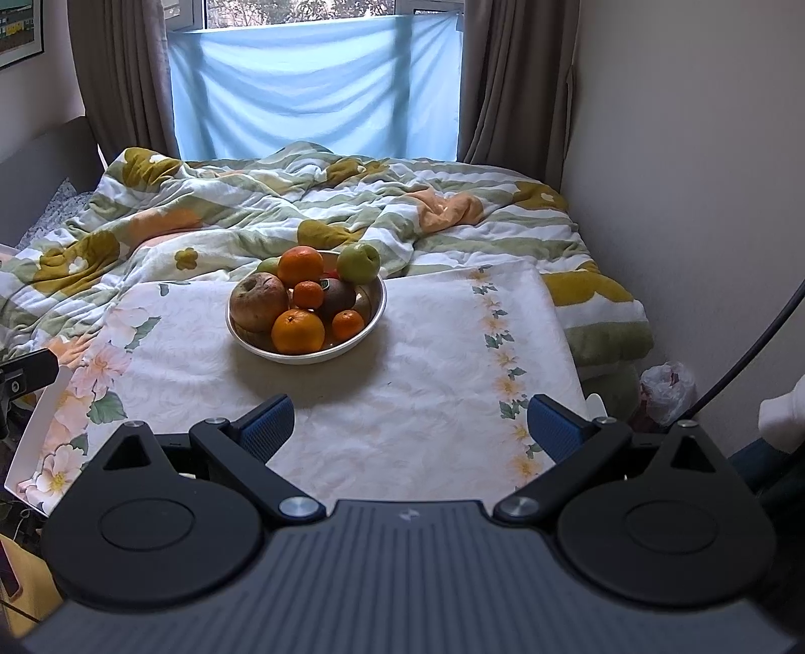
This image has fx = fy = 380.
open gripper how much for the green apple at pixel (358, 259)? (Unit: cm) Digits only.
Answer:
5.3
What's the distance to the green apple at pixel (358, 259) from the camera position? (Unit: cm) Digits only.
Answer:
44.0
